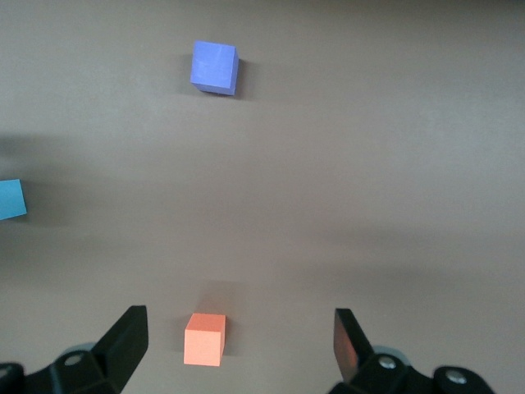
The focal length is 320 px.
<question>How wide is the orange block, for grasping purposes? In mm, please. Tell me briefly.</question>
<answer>Probably around 69 mm.</answer>
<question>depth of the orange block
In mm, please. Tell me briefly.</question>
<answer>Close to 525 mm.</answer>
